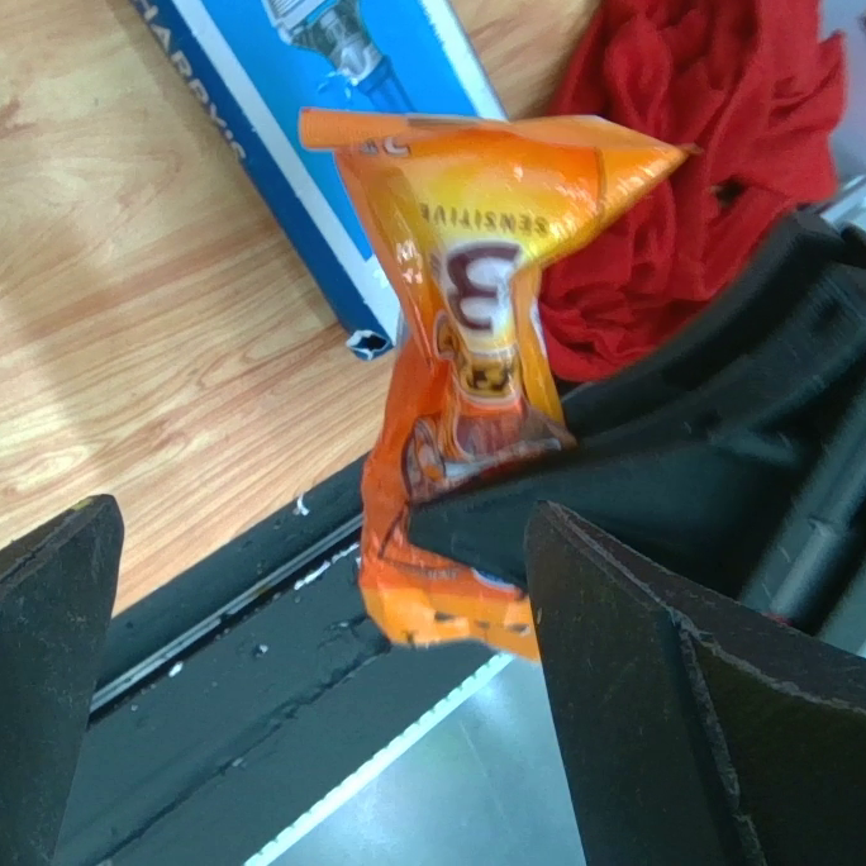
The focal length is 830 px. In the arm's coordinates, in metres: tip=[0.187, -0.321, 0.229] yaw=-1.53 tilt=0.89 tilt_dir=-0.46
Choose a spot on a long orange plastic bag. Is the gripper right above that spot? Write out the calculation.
Long orange plastic bag: pixel (488, 196)
Where the gripper would land: (57, 402)
Offset right in the image ~ 0.040 m
Offset up in the image ~ 0.061 m
Image right, in the arm's axes = (cos(yaw), sin(yaw)) = (cos(-1.53), sin(-1.53)) = (0.041, -0.999)
Image up, in the arm's axes = (-sin(yaw), cos(yaw)) = (0.999, 0.041)
Move = offset right * image right + offset up * image up = 0.040 * (0.041, -0.999) + 0.061 * (0.999, 0.041) = (0.063, -0.037) m
Goal = tip + move = (0.187, -0.321) + (0.063, -0.037) = (0.250, -0.358) m
Distance to move = sqrt(0.063**2 + (-0.037)**2) = 0.073 m
Lined up (within 0.02 m)? 0.073 >= 0.02, so no
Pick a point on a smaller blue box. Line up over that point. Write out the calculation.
Smaller blue box: pixel (291, 32)
Where the gripper would land: (57, 402)
Offset right in the image ~ 0.088 m
Offset up in the image ~ 0.151 m
Image right, in the arm's axes = (cos(yaw), sin(yaw)) = (cos(-1.53), sin(-1.53)) = (0.041, -0.999)
Image up, in the arm's axes = (-sin(yaw), cos(yaw)) = (0.999, 0.041)
Move = offset right * image right + offset up * image up = 0.088 * (0.041, -0.999) + 0.151 * (0.999, 0.041) = (0.154, -0.082) m
Goal = tip + move = (0.187, -0.321) + (0.154, -0.082) = (0.341, -0.403) m
Distance to move = sqrt(0.154**2 + (-0.082)**2) = 0.174 m
Already lined up (within 0.02 m)? 0.174 >= 0.02, so no
